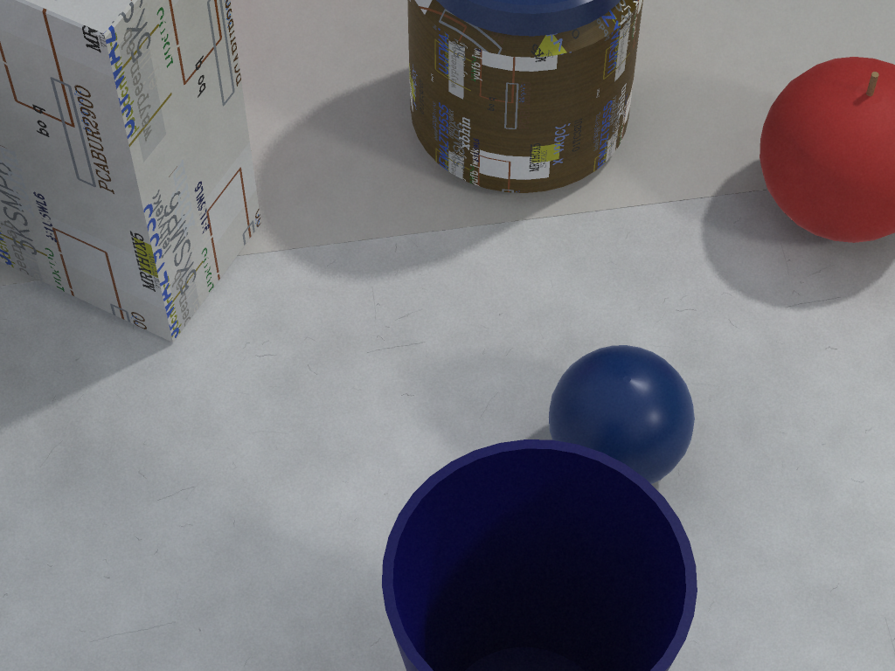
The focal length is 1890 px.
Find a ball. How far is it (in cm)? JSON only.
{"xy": [625, 409], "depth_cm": 61.3}
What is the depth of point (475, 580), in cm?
57.5
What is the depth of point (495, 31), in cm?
64.6
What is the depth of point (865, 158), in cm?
65.9
